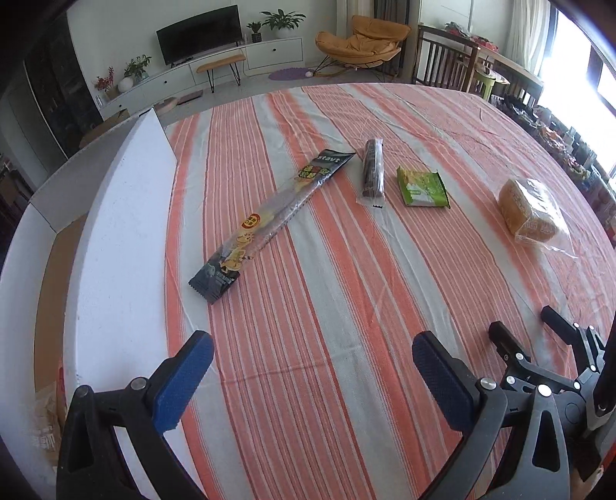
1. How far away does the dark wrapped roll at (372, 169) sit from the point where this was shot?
about 23.4 centimeters
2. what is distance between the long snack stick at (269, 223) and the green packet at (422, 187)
about 16.7 centimeters
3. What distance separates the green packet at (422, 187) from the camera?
about 22.8 centimeters
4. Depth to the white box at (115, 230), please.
about 12.7 centimeters
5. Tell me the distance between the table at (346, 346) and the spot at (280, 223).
about 11.5 centimeters
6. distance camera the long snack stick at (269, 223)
about 20.2 centimeters
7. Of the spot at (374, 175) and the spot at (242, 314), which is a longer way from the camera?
the spot at (374, 175)
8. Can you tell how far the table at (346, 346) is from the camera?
about 16.5 centimeters
